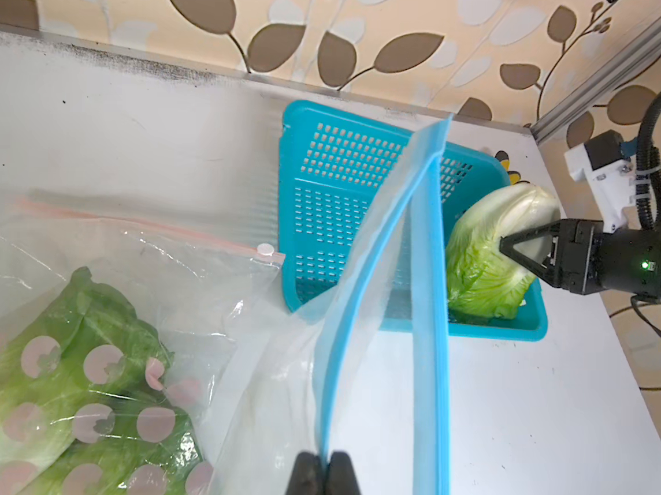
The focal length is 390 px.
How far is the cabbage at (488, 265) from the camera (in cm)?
45.5
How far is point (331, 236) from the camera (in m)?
0.536
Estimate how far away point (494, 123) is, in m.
0.839
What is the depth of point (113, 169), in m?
0.453
